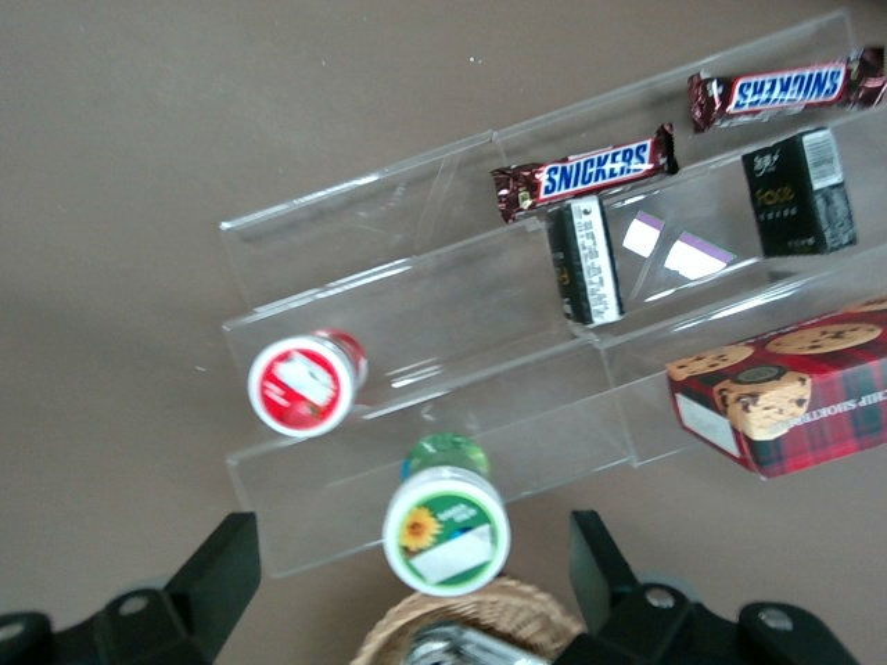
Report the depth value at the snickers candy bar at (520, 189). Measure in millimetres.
409 millimeters
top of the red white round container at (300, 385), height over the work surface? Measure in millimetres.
174 millimeters
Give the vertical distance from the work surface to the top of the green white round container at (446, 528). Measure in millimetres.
235 millimeters
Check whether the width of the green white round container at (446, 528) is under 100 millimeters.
yes
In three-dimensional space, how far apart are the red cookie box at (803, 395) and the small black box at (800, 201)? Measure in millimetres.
148 millimeters
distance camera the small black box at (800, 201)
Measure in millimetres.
316 millimeters
